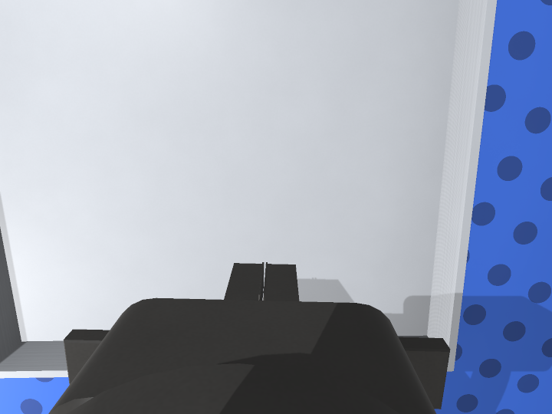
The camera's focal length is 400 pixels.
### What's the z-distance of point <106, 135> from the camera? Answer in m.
around 0.226 m

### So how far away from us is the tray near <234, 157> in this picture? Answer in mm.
around 230 mm

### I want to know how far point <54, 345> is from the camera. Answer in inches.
around 10.0 in

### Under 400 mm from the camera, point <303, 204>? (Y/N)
Y

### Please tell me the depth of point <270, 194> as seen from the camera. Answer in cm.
around 23.6 cm

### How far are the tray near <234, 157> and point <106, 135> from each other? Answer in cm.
around 7.3 cm

